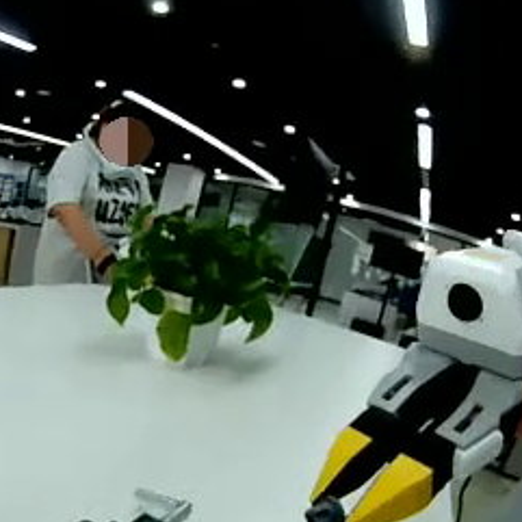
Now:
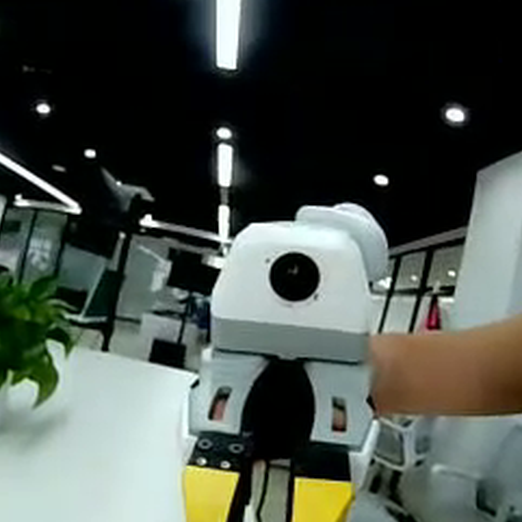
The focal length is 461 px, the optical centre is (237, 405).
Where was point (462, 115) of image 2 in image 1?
out of view
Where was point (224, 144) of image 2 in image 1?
[424, 124]
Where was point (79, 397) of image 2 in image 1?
[286, 349]
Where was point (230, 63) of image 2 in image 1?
[421, 41]
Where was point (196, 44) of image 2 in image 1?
[382, 22]
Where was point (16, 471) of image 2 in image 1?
[222, 396]
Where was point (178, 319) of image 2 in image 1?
[379, 300]
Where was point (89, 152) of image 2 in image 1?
[289, 128]
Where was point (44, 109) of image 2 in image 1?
[240, 84]
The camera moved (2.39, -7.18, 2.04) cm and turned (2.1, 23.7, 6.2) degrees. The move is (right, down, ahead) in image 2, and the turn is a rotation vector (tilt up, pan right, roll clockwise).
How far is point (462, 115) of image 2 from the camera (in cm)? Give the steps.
In image 1: out of view, so can't triangulate
Depth ≈ 253.2 cm
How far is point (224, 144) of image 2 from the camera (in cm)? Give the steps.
In image 1: (424, 124)
Lens distortion: too large to triangulate
Depth ≈ 421.4 cm
